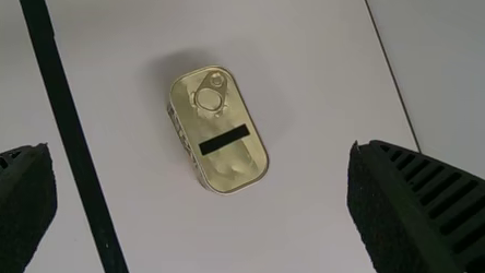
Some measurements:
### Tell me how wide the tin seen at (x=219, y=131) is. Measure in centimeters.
5.9 centimeters

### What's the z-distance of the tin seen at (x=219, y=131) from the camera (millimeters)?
341 millimeters

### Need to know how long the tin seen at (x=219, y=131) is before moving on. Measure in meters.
0.101 meters

